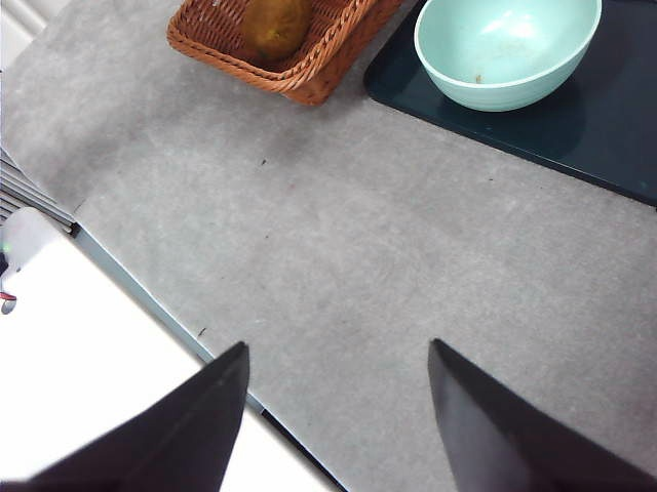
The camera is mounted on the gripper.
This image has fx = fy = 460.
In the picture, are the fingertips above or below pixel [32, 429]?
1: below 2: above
2
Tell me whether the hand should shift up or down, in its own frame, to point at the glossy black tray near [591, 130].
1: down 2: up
2
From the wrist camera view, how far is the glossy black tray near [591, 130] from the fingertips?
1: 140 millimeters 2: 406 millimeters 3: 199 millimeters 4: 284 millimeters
4
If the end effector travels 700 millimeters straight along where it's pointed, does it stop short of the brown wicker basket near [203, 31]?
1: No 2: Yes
1
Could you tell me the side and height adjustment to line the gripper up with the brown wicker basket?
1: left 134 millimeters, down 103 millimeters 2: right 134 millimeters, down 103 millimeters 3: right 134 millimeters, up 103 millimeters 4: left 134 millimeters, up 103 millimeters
4
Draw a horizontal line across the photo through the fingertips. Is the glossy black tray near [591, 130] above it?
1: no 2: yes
2
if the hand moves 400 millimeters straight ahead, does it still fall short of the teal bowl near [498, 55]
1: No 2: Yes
1
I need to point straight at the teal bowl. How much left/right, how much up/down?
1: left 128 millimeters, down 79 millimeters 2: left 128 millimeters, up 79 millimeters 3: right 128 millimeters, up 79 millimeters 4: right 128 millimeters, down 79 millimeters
3
